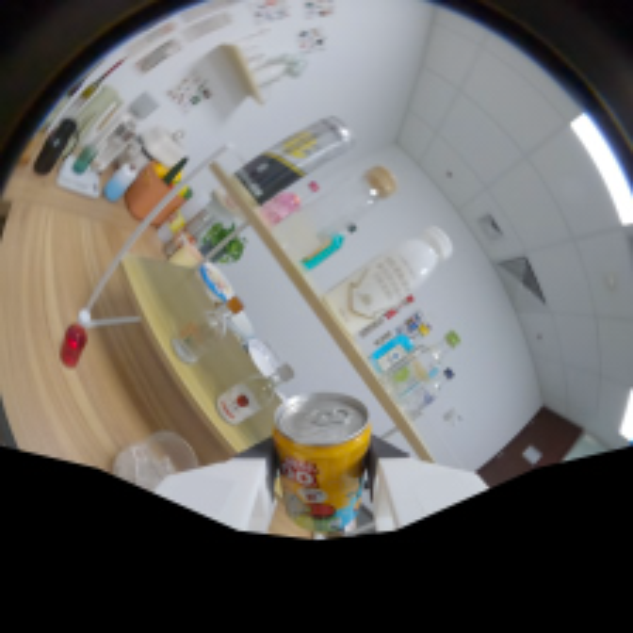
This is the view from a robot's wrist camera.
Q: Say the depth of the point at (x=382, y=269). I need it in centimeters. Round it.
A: Estimated at 23 centimeters.
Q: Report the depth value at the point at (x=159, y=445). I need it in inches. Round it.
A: 8 inches or so.
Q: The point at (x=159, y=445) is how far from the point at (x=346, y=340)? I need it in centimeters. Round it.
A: Around 23 centimeters.
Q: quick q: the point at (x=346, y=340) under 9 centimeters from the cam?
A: No
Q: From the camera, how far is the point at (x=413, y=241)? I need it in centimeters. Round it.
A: It's 23 centimeters away.
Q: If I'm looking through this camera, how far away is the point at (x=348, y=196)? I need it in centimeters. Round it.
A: 23 centimeters, roughly.
